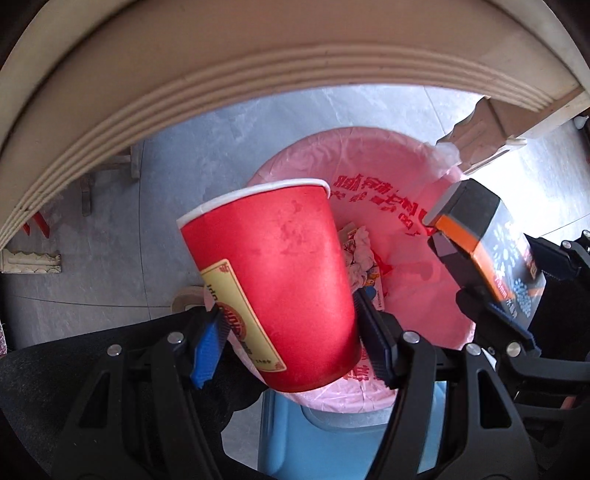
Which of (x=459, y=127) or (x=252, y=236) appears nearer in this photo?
(x=252, y=236)

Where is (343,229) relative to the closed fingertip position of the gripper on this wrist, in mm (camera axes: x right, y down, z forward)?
(85, -49, 268)

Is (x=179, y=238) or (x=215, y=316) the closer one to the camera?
(x=215, y=316)

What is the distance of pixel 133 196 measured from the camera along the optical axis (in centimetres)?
47.3

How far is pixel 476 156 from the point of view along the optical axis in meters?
0.229

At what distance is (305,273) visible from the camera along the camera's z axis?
0.083 meters

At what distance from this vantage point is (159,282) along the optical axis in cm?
45.6

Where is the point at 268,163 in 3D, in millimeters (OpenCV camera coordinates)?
(-21, -59, 174)

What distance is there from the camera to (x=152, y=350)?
63 mm

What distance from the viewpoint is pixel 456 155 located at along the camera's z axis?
15.5 cm

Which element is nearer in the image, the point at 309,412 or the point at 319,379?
the point at 319,379

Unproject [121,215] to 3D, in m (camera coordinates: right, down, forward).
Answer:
(-0.464, -0.060, 0.472)

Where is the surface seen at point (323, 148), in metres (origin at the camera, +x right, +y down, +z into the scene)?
(0.024, -0.075, 0.182)

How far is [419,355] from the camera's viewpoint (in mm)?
62

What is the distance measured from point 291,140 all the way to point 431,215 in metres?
0.420

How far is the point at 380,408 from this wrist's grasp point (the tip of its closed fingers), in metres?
0.149

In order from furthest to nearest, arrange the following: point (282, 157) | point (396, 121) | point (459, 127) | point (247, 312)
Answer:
point (396, 121), point (459, 127), point (282, 157), point (247, 312)

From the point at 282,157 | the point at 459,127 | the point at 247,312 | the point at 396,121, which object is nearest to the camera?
the point at 247,312

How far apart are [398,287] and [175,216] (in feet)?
1.546

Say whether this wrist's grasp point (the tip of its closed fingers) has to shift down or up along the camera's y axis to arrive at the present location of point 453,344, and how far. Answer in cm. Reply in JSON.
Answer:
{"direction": "down", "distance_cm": 7.0}

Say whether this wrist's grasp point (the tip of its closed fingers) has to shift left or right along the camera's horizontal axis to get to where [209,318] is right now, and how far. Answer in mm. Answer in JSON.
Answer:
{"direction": "left", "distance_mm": 36}

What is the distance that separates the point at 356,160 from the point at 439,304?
188 millimetres

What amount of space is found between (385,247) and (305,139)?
0.891ft

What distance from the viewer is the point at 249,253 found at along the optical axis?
0.254 feet

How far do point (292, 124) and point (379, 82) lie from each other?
16.09 inches

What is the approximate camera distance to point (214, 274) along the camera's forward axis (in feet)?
0.258

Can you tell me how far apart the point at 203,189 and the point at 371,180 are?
363 millimetres
